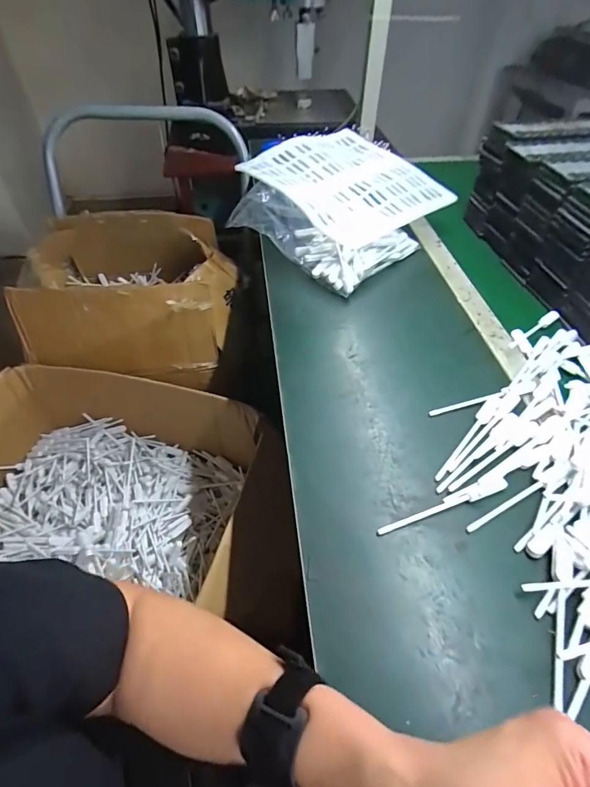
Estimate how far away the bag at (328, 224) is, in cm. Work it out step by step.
Edge pixels: (254, 156), (413, 253)
Real span ≈ 34.5 cm
Span in pixels = √((413 − 254)² + (253 − 156)²) = 186 px
Focal length ≈ 410 px
Depth = focal length × real span / span in pixels = 410 × 34.5 / 186 = 76.0 cm
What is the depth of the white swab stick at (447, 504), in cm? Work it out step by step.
Edge pixels: (377, 530), (506, 481)
Real span ≈ 13.9 cm
Span in pixels = √((506 − 377)² + (530 − 481)²) = 138 px
Depth = focal length × real span / span in pixels = 410 × 13.9 / 138 = 41.3 cm
